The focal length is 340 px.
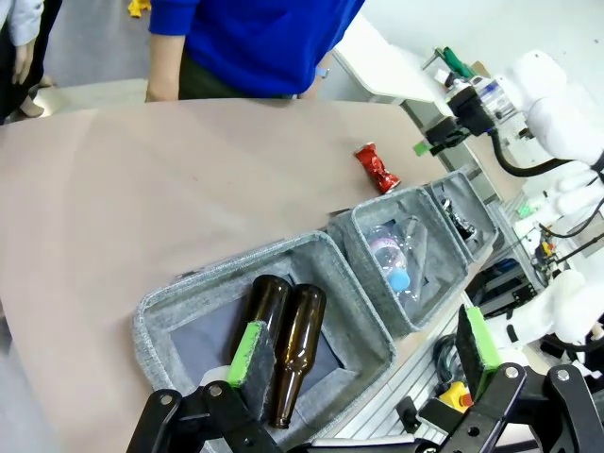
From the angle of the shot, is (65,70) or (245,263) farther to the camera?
(65,70)

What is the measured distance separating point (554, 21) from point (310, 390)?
12.646 ft

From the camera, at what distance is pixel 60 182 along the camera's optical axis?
37.7cm

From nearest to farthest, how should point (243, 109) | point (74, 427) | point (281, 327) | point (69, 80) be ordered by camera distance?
point (74, 427) < point (281, 327) < point (243, 109) < point (69, 80)

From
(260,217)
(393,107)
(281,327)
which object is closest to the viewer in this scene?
(281,327)

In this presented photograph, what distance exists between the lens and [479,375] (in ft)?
0.33

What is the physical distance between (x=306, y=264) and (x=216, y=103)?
0.36 meters

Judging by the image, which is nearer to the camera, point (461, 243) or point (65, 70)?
point (461, 243)

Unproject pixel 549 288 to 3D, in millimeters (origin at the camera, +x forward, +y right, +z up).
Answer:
(772, 691, -158)

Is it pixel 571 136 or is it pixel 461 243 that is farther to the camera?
pixel 461 243

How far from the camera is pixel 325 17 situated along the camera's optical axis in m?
0.57

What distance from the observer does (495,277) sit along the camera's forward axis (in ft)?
7.45

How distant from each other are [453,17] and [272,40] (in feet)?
10.18

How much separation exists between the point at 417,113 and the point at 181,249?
395.7 cm

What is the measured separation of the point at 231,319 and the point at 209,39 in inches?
20.96

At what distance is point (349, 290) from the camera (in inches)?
18.54

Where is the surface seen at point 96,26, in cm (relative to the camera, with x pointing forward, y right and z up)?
(165.2, -133.5, 132.9)

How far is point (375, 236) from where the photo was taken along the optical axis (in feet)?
2.20

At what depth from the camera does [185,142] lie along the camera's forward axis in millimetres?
529

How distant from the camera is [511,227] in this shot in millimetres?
1813

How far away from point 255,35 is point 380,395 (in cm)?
78.2

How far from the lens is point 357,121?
2.907ft

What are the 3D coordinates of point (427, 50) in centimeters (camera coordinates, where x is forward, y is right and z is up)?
(303.1, 128.6, 186.6)
